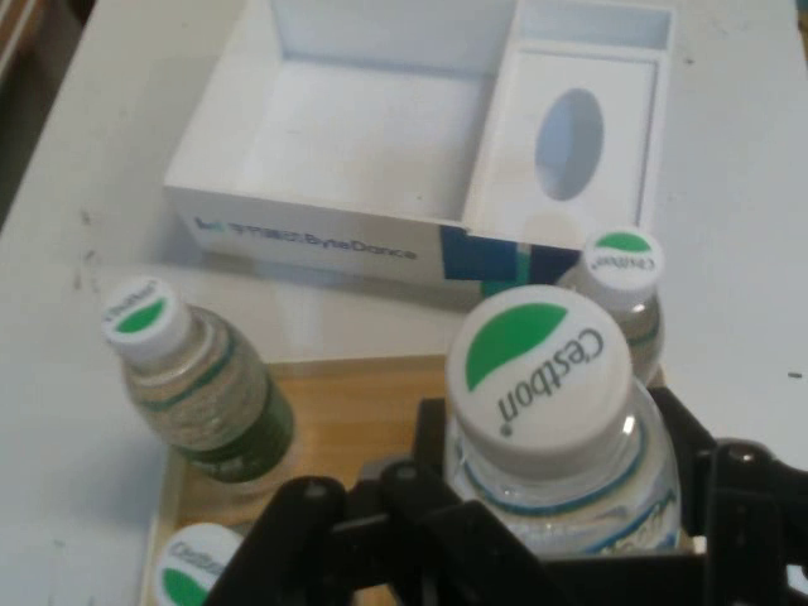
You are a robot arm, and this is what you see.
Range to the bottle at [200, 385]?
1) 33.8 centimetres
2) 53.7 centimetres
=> 1)
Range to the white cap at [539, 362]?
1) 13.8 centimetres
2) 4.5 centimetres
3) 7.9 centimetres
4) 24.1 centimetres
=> 1)
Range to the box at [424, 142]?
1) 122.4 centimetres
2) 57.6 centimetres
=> 2)
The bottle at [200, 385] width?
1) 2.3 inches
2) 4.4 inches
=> 1)
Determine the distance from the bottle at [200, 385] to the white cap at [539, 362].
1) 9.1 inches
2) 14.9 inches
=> 1)
